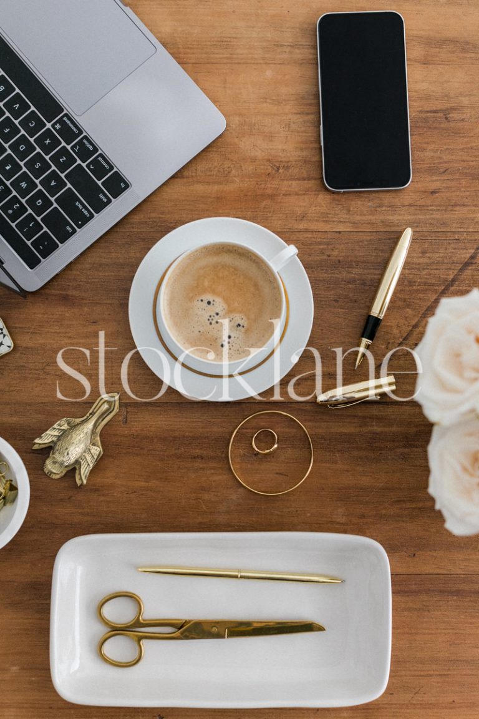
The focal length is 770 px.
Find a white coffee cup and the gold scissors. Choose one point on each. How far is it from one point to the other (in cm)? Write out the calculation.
White coffee cup: at (254, 351), depth ≈ 60.5 cm
Gold scissors: at (186, 628), depth ≈ 61.6 cm
Gap across the image ≈ 22.7 cm
Depth gap = 61.6 − 60.5 = 1.1 cm
Straight-line distance = √(gap across the image² + depth gap²) = √(22.7² + 1.1²) = 22.7 cm
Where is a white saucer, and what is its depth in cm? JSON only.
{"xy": [183, 372], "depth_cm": 62.0}
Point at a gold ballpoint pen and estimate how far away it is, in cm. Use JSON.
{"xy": [241, 573], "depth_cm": 61.7}
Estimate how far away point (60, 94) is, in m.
0.624
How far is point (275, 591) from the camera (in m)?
0.626
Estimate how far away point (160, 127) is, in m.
0.630
